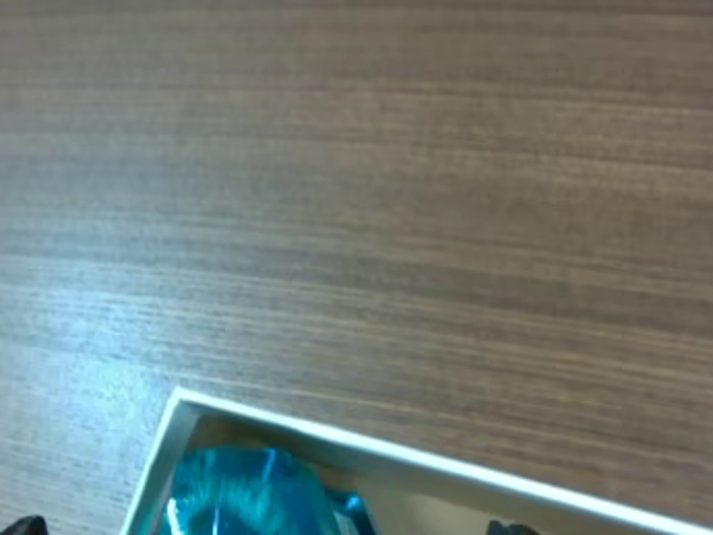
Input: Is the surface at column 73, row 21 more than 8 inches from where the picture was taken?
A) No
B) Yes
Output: B) Yes
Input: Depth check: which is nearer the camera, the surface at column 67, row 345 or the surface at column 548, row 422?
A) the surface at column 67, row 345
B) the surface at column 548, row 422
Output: B) the surface at column 548, row 422
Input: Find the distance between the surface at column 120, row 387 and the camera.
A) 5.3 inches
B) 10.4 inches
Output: B) 10.4 inches
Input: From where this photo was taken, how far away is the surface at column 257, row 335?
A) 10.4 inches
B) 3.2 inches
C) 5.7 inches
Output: A) 10.4 inches
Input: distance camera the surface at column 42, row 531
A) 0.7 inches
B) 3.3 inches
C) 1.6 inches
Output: B) 3.3 inches
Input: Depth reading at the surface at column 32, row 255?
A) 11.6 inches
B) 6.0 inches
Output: A) 11.6 inches
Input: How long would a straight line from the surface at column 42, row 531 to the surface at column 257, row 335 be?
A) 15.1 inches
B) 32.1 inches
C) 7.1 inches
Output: C) 7.1 inches
